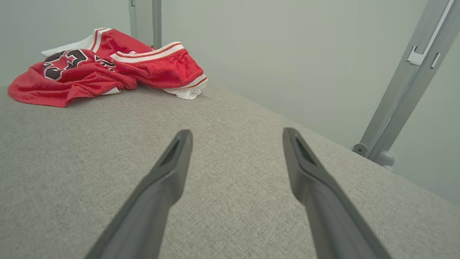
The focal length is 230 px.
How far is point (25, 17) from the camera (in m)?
0.747
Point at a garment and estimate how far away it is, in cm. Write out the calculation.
Pixel: (99, 66)
Edges: (27, 70), (194, 60)
Size in the image = sqrt((194 - 27)^2 + (70 - 60)^2) = 167 px
Actual size ≈ 29.2 cm
Depth = focal length * actual size / size in the image = 230 * 29.2 / 167 = 40.2 cm
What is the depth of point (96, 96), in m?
0.375
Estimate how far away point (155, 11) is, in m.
1.022
